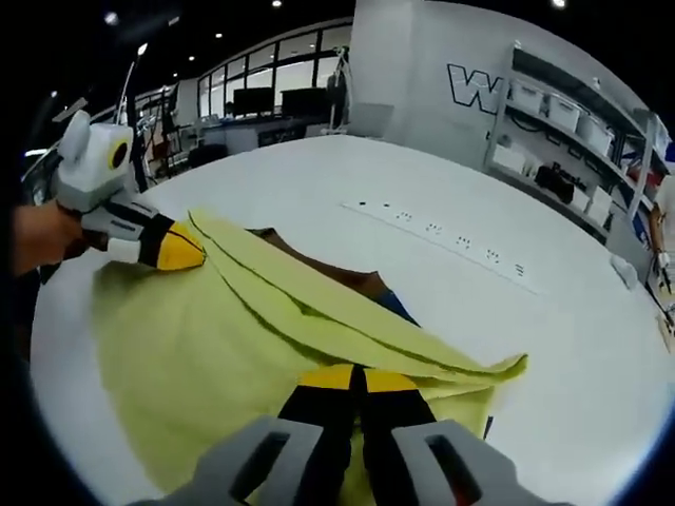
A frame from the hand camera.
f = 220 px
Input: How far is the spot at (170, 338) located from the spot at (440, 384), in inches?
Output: 6.9 inches.
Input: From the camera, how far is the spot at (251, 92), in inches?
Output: 73.5 inches.
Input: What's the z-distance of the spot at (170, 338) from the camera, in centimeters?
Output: 11.1 centimeters.
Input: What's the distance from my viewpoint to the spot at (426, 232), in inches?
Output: 10.2 inches.
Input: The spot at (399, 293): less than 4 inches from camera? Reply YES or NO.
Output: NO.
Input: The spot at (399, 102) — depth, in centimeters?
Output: 175.9 centimeters.
